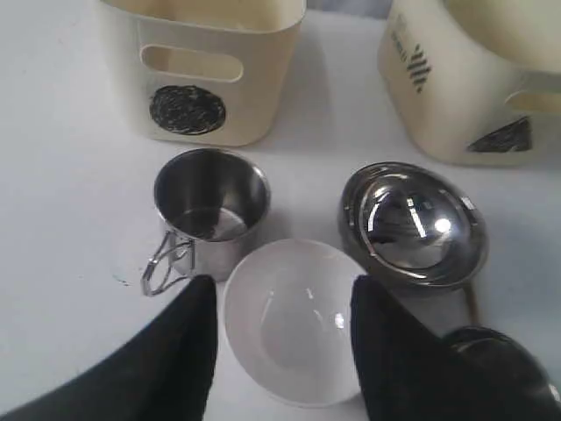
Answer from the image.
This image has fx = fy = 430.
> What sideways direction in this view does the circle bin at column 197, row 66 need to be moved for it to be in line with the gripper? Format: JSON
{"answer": "right"}
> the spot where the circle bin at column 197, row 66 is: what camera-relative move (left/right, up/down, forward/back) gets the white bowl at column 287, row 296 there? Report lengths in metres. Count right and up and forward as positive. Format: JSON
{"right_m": -0.090, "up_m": 0.212, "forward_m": 0.103}
